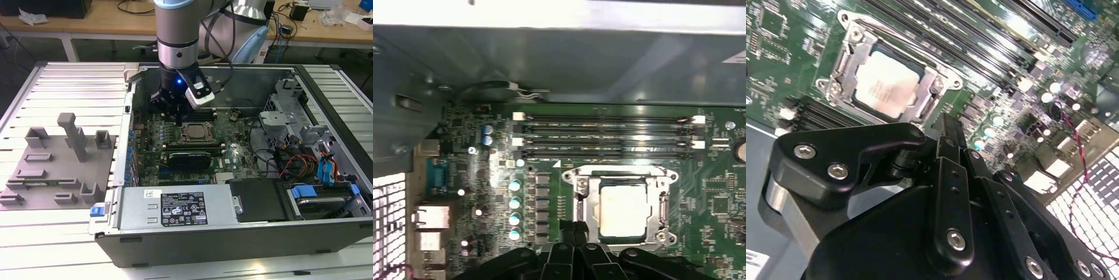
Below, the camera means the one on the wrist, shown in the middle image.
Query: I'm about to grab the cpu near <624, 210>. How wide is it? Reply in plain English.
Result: Just about 1.7in.
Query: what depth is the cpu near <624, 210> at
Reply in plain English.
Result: 7.8in, roughly.
